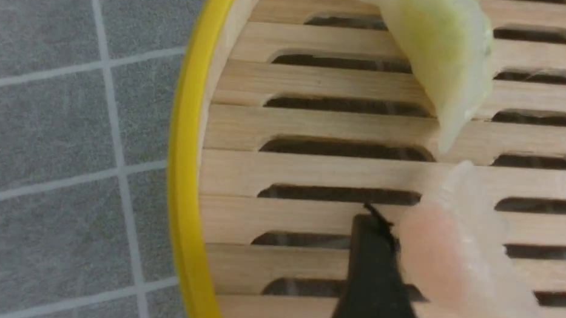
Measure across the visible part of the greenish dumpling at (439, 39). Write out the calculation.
Physical span ≈ 2.6 cm
Endpoints: (407, 58), (485, 14)
Span in pixels = √((485 - 407)² + (58 - 14)²) = 90 px
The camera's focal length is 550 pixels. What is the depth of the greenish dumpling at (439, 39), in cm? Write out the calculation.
Depth = focal length · physical span / span in pixels = 550 · 2.6 / 90 = 15.9 cm
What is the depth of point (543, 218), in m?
0.167
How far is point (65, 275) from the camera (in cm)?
18.0
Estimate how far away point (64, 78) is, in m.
0.195
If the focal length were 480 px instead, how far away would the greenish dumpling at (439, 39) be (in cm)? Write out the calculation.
Depth = focal length · physical span / span in pixels = 480 · 2.6 / 90 = 13.9 cm
